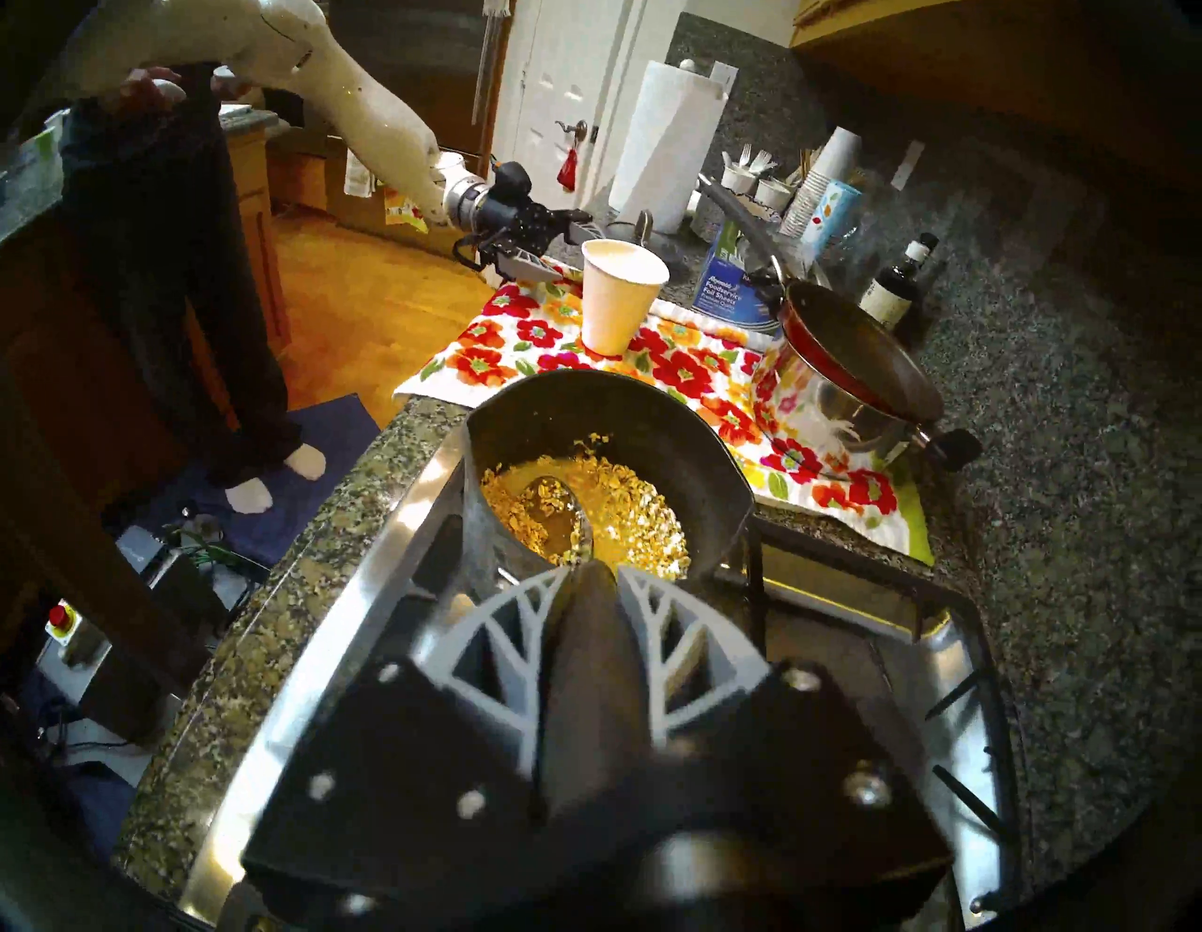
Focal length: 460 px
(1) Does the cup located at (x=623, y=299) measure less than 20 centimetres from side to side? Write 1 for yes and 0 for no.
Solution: 1
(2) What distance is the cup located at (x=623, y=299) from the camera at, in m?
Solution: It's 0.467 metres away.
